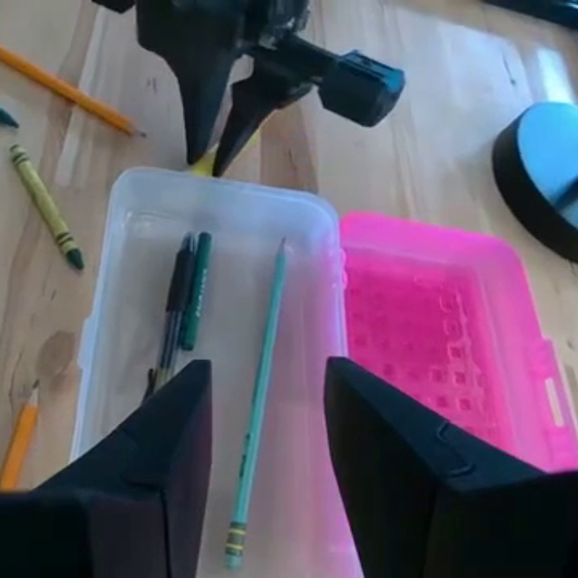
Q: To lose sight of the yellow crayon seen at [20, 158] as quickly as possible by panning, which way should the camera go, left or right?
A) right
B) left
A: A) right
Q: In which direction, left or right, would the yellow crayon travel across the frame if it were brought toward the middle?
A) right
B) left
A: A) right
